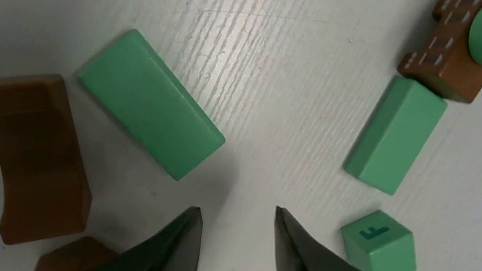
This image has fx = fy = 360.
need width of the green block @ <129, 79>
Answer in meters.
0.029 meters
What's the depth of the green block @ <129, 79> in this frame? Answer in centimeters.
14.1 centimeters
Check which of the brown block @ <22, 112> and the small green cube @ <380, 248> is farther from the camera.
the small green cube
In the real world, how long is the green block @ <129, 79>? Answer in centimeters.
5.9 centimeters
